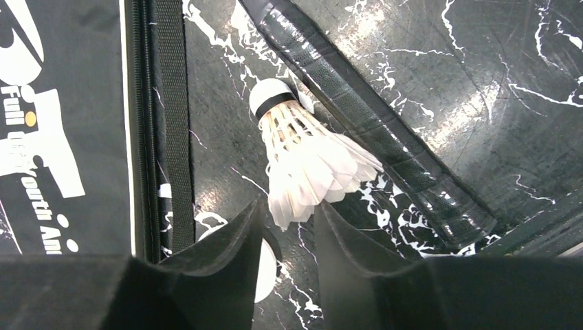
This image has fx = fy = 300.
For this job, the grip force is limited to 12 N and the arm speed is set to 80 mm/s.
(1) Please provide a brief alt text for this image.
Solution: A robotic gripper hovers over sports equipment on a dark, white-veined surface.
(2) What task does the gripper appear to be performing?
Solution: Reaching to pick up an object.
(3) How far is the point at (276,304) from where the picture was taken, in centimeters? Return JSON.
Solution: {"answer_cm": 23.0}
(4) What's the distance to the point at (181,262) from the camera position, in centimeters? Return JSON.
Solution: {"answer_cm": 7.5}
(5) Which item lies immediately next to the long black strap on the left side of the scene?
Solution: A black bag with white printed lettering lies next to the strap.
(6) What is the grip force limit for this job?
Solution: The grip force limit is 12 N.
(7) Guess how far the point at (430,234) is from the lens. I need it in centimeters. Return JSON.
Solution: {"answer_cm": 18.6}
(8) distance camera the white feather shuttlecock at (302,158)
I need it in centimeters. Return JSON.
Solution: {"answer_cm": 14.5}
